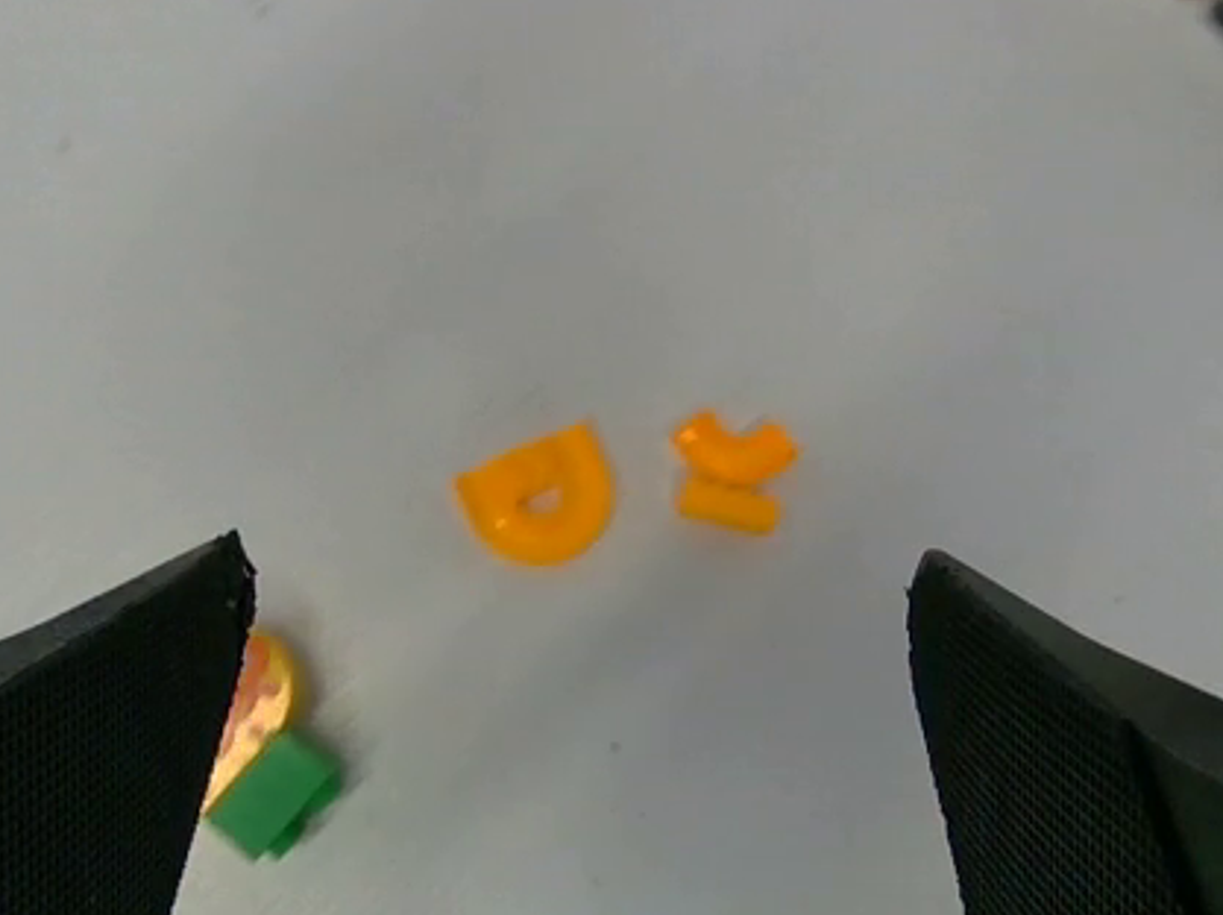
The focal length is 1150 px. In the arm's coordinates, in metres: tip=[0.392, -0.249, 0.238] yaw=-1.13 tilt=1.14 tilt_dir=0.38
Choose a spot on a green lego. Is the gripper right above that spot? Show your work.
Green lego: at (285, 790)
Going straight down, the gripper lands at: (509, 663)
Gap right in the picture ≈ -0.064 m
Gap up in the picture ≈ -0.039 m
Picture right, in the arm's axes = (cos(yaw), sin(yaw)) = (cos(-1.13), sin(-1.13)) = (0.427, -0.904)
Picture up, in the arm's axes = (-sin(yaw), cos(yaw)) = (0.904, 0.427)
Move = gap right × picture right + gap up × picture up = -0.064 × (0.427, -0.904) + (-0.039) × (0.904, 0.427) = (-0.063, 0.041) m
New position = tip + move = (0.392, -0.249) + (-0.063, 0.041) = (0.329, -0.208) m
Distance to move = √((-0.063)² + 0.041²) = 0.075 m
Lined up (within 0.02 m)? 0.075 ≥ 0.02, so no
